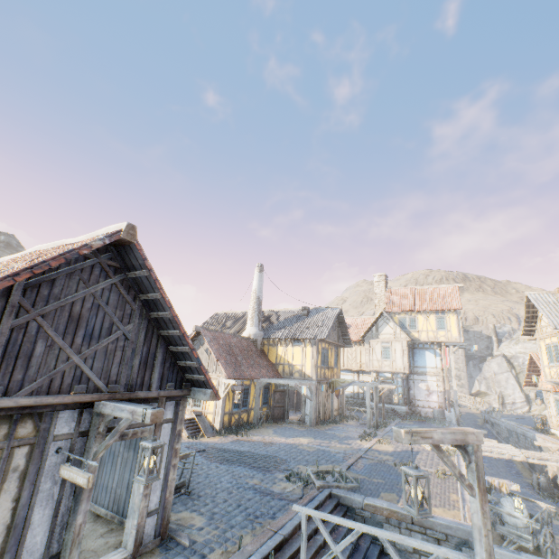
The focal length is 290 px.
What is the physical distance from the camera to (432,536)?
7970 millimetres

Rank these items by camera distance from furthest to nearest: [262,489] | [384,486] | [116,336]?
1. [384,486]
2. [262,489]
3. [116,336]

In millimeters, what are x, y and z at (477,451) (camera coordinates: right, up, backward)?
(3149, -2741, -4560)

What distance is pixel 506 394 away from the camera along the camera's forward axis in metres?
50.3

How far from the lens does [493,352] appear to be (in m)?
56.2

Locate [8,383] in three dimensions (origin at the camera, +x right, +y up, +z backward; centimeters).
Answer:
(-382, -148, -413)

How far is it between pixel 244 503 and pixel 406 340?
78.5ft

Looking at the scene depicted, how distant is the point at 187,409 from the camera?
1736 centimetres

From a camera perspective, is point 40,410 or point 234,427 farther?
point 234,427

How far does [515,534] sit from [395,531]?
28.6 feet

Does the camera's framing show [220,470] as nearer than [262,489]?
No

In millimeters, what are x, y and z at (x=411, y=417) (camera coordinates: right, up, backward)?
(11855, -12470, -25809)

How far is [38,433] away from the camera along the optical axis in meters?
4.56

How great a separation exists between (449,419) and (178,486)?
1001 inches

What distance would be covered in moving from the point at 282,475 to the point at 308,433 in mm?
7708

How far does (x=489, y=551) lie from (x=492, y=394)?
6136 centimetres

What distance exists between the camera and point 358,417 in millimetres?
24353

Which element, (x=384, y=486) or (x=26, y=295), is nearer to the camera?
(x=26, y=295)

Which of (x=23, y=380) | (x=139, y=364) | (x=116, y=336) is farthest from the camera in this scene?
(x=139, y=364)

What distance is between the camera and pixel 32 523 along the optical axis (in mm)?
4431

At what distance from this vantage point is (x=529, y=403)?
47.6m

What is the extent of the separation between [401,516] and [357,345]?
23.7m

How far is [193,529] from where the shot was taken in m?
6.71
